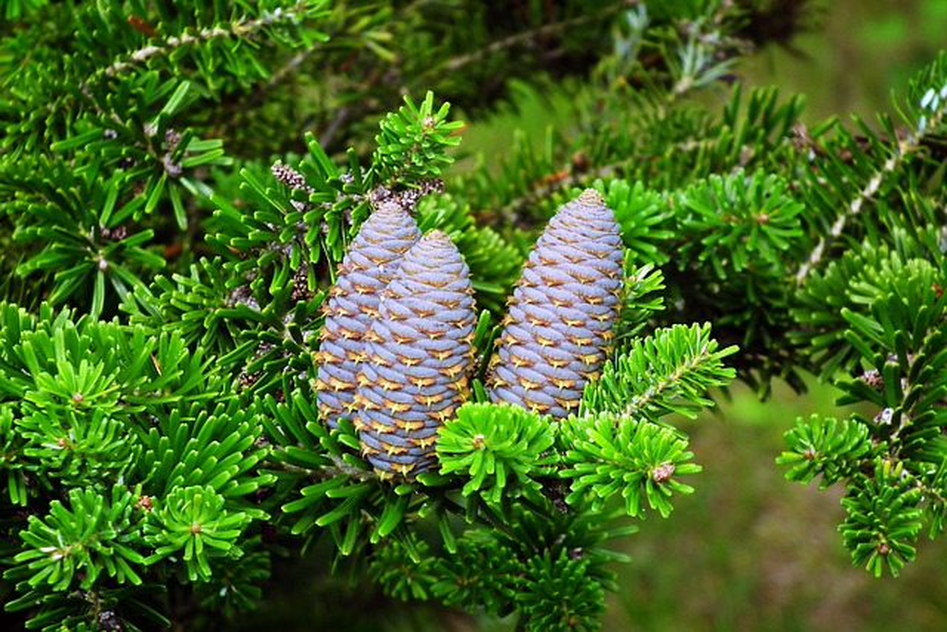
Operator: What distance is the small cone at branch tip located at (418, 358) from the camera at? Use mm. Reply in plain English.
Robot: The camera's distance to the small cone at branch tip located at (418, 358) comes out to 337 millimeters.
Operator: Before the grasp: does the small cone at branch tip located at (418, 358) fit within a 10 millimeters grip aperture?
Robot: no
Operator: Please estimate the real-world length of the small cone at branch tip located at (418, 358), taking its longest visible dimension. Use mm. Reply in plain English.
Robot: A ruler laid along the small cone at branch tip located at (418, 358) would read about 58 millimeters.
